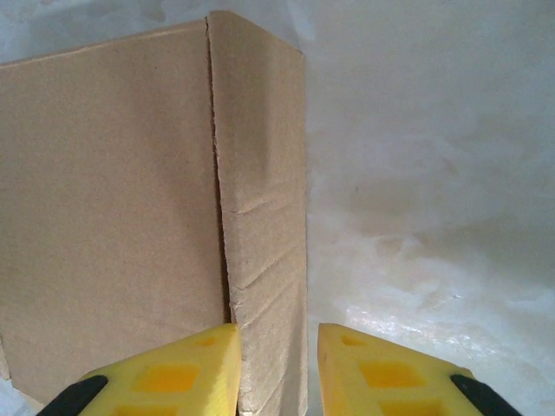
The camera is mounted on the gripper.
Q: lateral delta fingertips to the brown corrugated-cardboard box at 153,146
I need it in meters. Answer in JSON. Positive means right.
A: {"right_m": -0.04}
